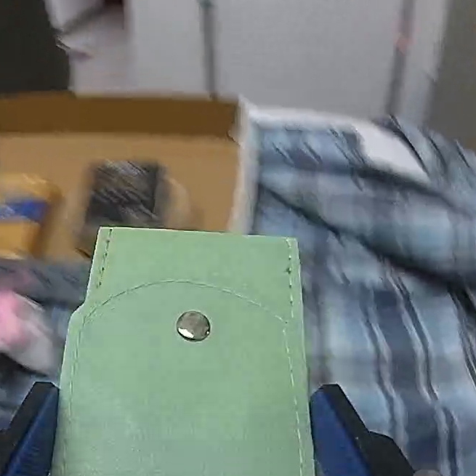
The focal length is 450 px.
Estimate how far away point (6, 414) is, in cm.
20.3
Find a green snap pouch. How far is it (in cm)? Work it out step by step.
Position in the image: (182, 384)
Edge pixels: (61, 373), (306, 386)
Size in the image = sqrt((306 - 61)**2 + (386 - 373)**2) = 245 px
True size ~ 6.9 cm
Distance from the camera = focal length * true size / size in the image = 450 * 6.9 / 245 = 12.7 cm
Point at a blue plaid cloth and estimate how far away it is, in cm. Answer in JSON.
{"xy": [436, 315], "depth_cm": 23.0}
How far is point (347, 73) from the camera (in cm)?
119.6
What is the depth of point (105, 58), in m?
2.648
